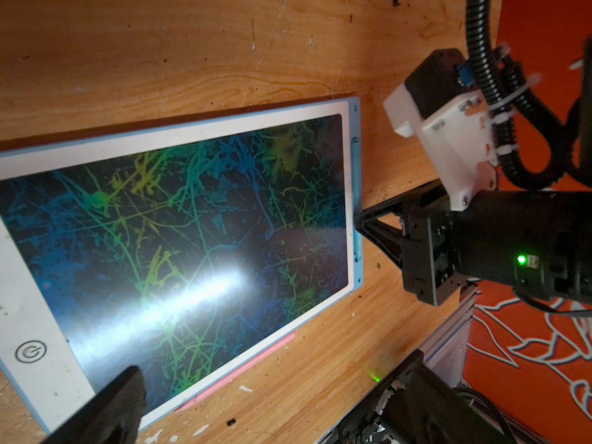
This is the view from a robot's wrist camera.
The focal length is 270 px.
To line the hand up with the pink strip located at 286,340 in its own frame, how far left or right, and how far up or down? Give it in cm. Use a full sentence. To center the pink strip located at 286,340 on the tool axis, the gripper moves 1.1 cm right and 12.3 cm down.
